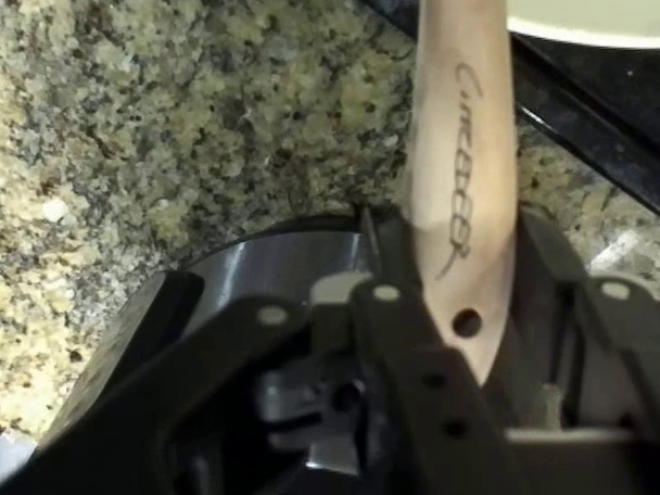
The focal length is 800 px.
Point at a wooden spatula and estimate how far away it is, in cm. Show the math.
Position in the image: (459, 200)
Endpoints: (415, 87), (511, 87)
Apparent size = 511 - 415 = 96 px
Actual size: about 2.0 cm
Distance from the camera = focal length * actual size / apparent size = 800 * 2.0 / 96 = 16.7 cm
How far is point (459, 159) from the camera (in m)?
0.160
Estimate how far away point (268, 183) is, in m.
0.406
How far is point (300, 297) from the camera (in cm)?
32.3
